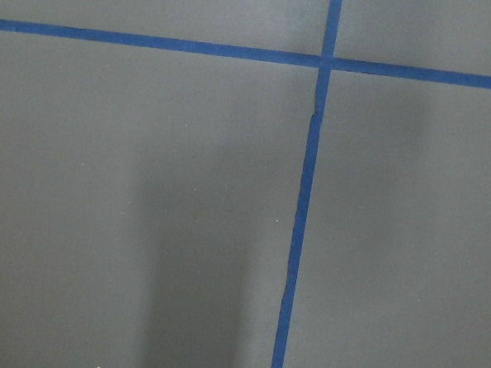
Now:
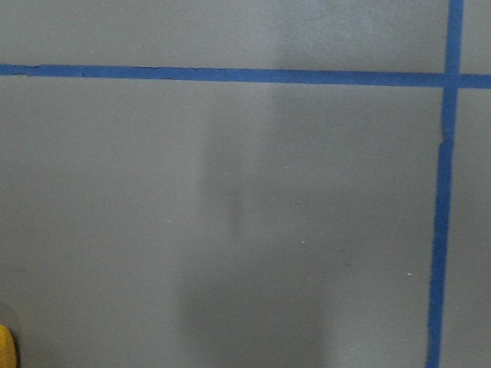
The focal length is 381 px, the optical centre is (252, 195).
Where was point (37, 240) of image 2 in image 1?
out of view
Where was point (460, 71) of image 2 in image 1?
[334, 55]
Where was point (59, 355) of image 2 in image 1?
out of view
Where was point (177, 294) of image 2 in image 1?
[87, 227]
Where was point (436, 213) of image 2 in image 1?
[304, 172]
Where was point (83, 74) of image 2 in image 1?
[18, 29]
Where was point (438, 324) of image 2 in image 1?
[298, 263]
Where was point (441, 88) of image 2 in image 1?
[317, 68]
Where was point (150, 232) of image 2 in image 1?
[68, 172]
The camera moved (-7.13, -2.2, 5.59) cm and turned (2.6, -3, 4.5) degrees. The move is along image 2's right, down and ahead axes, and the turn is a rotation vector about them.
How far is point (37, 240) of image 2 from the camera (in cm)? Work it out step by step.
In image 1: out of view, so can't triangulate
Estimated depth ≈ 32.5 cm
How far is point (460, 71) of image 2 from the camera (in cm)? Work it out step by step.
In image 1: (334, 55)
Lens distortion: small
With the camera's turn undone = (334, 55) rotated by (-2.6, 3, -4.5) degrees = (343, 66)
Shift in x = 343 - 460 = -117 px
Pixels from centre = 343 - 252 = 91 px
Depth = (focal length × move right - pixels from centre × move ahead) / shift = (381 × (-7.13) - 91 × 5.59) / (-117) = (-2716.53 - 508.69) / (-117) = -3225.22 / (-117) = 27.6 cm
